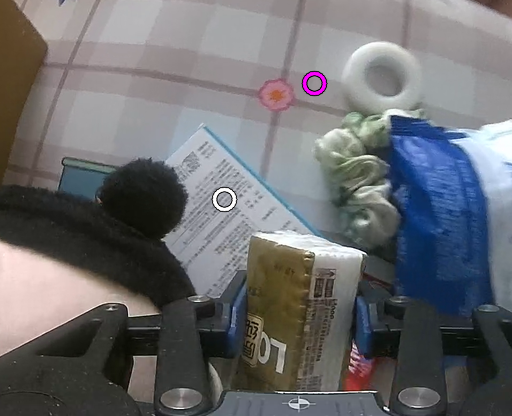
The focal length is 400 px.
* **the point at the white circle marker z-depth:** 0.196 m
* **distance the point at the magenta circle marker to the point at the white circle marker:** 0.090 m
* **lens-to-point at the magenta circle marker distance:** 0.226 m
